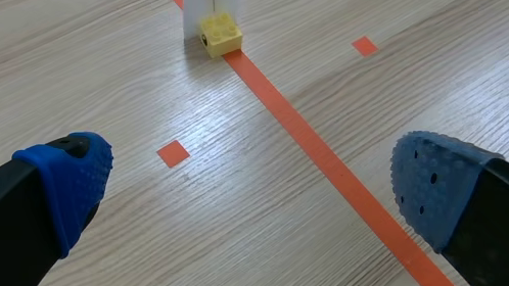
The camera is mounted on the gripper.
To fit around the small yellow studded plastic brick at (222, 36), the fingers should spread 3.6 cm.
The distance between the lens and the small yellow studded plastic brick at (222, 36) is 37.4 cm.
